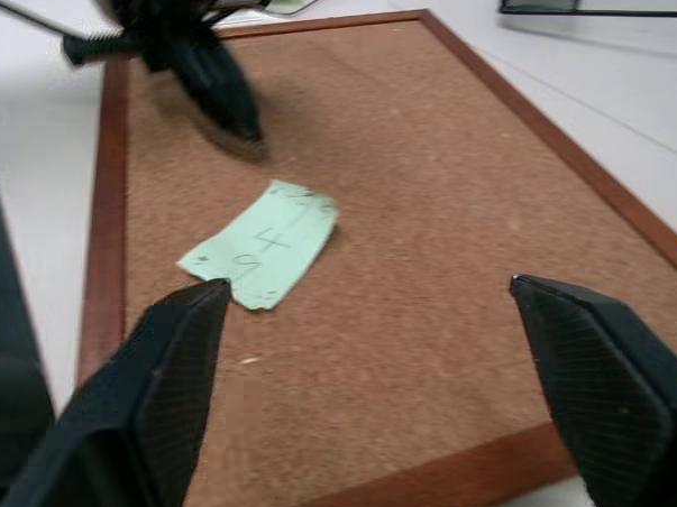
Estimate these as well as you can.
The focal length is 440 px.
<question>How far away from the viewer does the note at (265, 246) sit? A rough figure will do. Say it as you would aloud.</question>
<answer>Twenty-two centimetres.</answer>
<question>Distance of the spot at pixel (418, 387) from camera < 7.1 centimetres? Yes or no?</question>
<answer>No.</answer>
<question>Nearer to camera: the spot at pixel (643, 292), or the spot at pixel (344, 77)?</question>
<answer>The spot at pixel (643, 292).</answer>
<question>How far away from the viewer does the spot at pixel (622, 360) sit? A rough figure will do. Say it as you would aloud.</question>
<answer>Seven centimetres.</answer>
<question>how far is it the spot at pixel (418, 387) to the note at (265, 246)
A rough figure will do. Say it as you would aloud.</question>
<answer>Ten centimetres.</answer>
<question>Say the depth of the spot at pixel (284, 189). A rough figure will do. Say it as you would aloud.</question>
<answer>Twenty-five centimetres.</answer>
<question>how far away is the spot at pixel (189, 259) from the camera in this shot
A rough figure will do. Say it as you would aloud.</question>
<answer>Twenty-one centimetres.</answer>
<question>what depth is the spot at pixel (281, 418) at
A rough figure will do. Say it as you would aloud.</question>
<answer>Seventeen centimetres.</answer>
